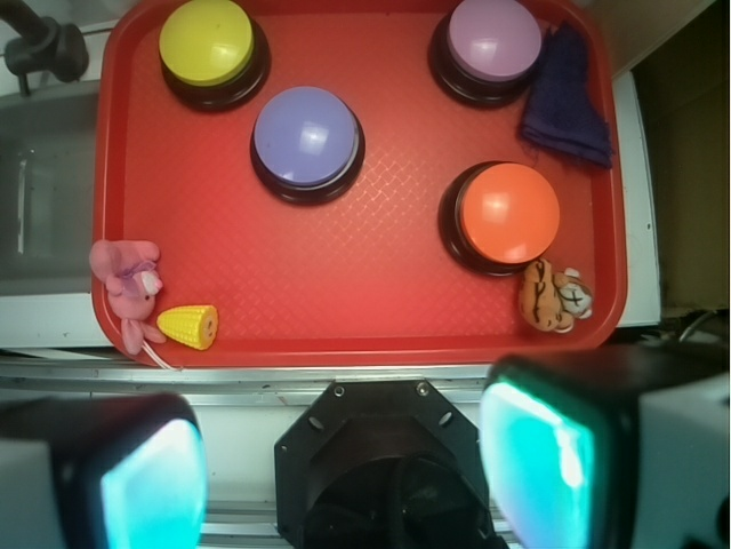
straight-line distance point (539, 257) to the purple button seen at (306, 137): 7.5 in
line length point (299, 55) to point (155, 118): 4.9 in
point (569, 74) observed depth: 10.9 in
